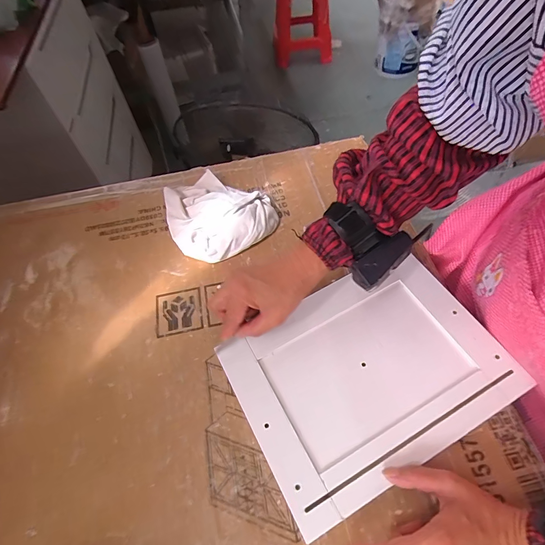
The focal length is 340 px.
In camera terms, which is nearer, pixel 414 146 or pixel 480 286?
pixel 414 146

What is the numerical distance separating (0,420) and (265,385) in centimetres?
30.9

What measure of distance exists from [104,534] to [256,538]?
151 mm

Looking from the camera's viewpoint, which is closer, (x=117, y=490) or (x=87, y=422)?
(x=117, y=490)

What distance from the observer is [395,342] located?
0.41m

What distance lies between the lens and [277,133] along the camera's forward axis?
4.007ft

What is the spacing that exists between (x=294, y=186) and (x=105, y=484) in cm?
47.5

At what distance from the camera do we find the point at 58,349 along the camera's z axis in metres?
0.45

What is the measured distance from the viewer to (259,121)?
113.0cm

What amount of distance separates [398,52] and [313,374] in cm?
208.8

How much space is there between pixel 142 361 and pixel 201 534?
0.20 m

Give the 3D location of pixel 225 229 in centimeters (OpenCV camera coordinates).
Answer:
(-6.7, -6.1, 48.8)

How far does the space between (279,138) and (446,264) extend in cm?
93.2

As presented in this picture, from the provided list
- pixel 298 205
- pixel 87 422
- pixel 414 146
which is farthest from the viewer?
pixel 298 205

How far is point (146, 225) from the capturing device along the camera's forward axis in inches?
21.66

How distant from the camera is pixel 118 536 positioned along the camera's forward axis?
33.9 cm

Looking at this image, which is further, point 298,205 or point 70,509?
point 298,205

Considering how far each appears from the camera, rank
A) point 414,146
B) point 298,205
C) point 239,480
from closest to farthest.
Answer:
1. point 414,146
2. point 239,480
3. point 298,205

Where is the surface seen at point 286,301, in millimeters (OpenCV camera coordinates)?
(15, 30, 366)

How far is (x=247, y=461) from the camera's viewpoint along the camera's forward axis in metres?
0.37

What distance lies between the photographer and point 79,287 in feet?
1.59

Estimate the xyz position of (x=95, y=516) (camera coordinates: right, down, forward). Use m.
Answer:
(-0.179, 0.246, 0.348)

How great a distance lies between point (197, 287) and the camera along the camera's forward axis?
0.48 metres
